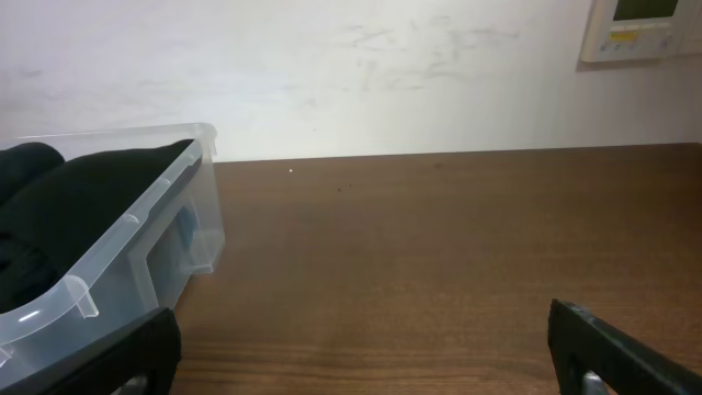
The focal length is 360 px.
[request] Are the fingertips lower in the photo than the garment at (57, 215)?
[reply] yes
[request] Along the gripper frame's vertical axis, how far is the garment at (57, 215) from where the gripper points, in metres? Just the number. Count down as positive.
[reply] 0.037
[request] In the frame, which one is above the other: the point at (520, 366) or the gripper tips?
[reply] the gripper tips
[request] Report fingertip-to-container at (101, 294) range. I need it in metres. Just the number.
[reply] 0.178
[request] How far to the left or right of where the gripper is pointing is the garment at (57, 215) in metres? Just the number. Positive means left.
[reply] 0.192
